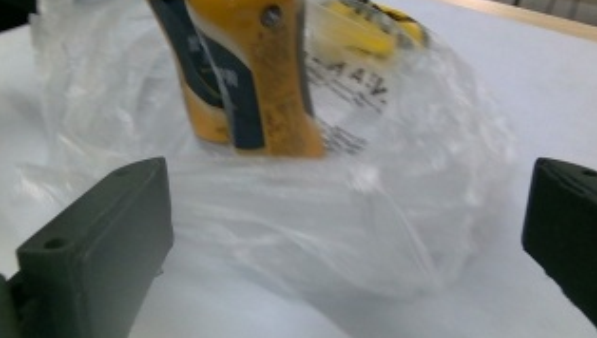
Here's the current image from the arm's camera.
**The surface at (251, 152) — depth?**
It's 24.2 cm away.

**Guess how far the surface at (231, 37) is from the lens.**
The depth is 18.9 cm.

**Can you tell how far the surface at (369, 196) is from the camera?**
Close to 22.5 cm.

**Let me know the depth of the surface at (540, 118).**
Its depth is about 27.7 cm.

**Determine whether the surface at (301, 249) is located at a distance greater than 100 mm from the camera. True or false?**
True

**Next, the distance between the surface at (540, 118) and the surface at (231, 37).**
21.8 cm or so.

